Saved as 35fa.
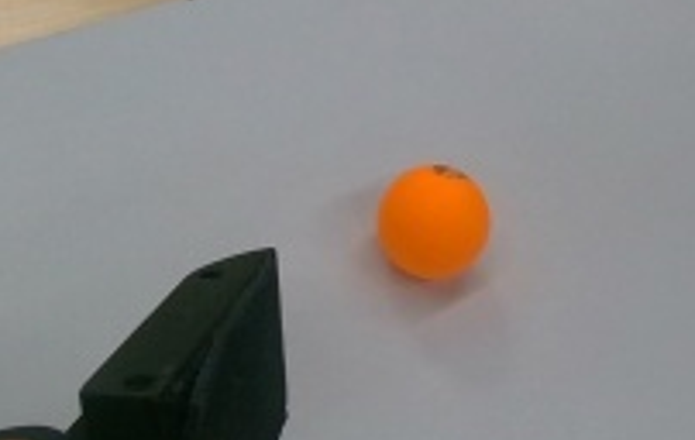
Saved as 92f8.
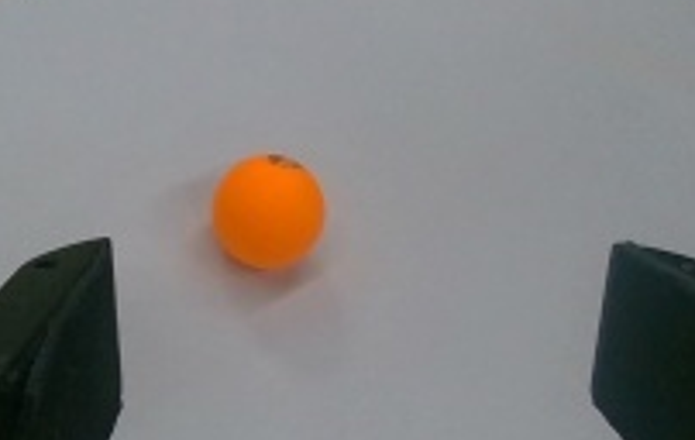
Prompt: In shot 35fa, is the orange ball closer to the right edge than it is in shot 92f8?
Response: yes

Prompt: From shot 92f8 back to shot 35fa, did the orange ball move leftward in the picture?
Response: no

